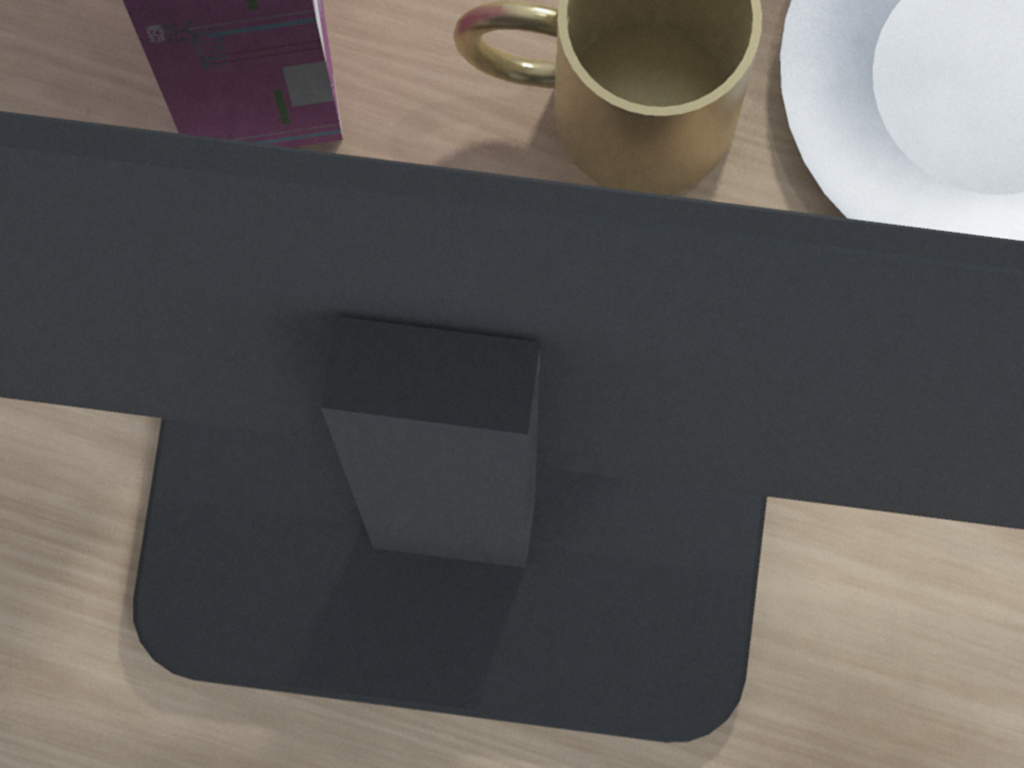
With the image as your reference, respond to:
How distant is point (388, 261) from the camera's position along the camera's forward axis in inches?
27.00

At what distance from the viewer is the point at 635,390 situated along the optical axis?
0.80 meters

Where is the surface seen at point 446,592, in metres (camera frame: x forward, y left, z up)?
(1.006, 0.023, -0.074)

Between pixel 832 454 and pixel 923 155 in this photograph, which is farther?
pixel 923 155

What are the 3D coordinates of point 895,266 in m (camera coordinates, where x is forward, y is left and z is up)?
(0.626, -0.085, 0.026)

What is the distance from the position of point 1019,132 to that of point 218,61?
30.4 cm

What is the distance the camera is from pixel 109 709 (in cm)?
100.8

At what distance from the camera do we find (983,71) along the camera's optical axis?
3.442 feet

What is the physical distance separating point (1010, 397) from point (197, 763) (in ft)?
1.24

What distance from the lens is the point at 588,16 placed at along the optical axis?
1.01 metres

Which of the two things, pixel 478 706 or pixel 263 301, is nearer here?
pixel 263 301

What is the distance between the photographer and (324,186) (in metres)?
0.62

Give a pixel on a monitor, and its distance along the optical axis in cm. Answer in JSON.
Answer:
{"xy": [455, 410], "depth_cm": 74.4}

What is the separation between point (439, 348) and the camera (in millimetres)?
747

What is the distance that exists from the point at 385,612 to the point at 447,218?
388 mm

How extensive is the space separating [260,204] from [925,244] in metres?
0.15

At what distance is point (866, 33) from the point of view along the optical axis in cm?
104.9

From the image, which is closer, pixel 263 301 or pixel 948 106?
pixel 263 301
